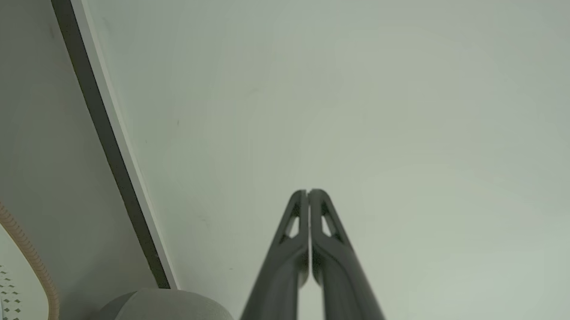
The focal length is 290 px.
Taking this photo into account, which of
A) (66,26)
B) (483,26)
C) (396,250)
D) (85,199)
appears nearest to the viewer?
(483,26)

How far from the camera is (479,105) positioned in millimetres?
597

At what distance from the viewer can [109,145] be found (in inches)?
28.35

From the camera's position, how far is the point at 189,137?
0.701m

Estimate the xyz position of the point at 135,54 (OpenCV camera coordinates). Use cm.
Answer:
(-30.3, -21.5, 62.0)

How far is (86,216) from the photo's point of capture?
0.673 meters

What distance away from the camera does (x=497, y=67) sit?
0.557 meters

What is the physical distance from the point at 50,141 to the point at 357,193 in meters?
0.668

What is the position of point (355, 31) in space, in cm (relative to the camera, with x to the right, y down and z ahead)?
(13.5, -24.5, 56.1)

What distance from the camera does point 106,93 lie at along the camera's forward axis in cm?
65.5

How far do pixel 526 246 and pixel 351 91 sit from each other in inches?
26.57

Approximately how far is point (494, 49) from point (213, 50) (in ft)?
1.794

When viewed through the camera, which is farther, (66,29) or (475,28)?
(66,29)

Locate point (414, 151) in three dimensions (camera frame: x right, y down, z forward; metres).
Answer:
(0.301, -0.021, 0.663)

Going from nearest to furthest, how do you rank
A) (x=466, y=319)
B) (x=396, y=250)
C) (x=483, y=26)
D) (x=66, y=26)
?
(x=483, y=26), (x=66, y=26), (x=396, y=250), (x=466, y=319)

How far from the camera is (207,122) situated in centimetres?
67.9

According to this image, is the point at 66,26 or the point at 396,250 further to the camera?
the point at 396,250

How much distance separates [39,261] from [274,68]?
1.623ft

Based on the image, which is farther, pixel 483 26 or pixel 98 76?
pixel 98 76

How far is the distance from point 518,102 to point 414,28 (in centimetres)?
27.9

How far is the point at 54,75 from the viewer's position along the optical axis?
1.951 feet

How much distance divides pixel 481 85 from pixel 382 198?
0.332 metres

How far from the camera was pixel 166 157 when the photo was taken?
2.403ft
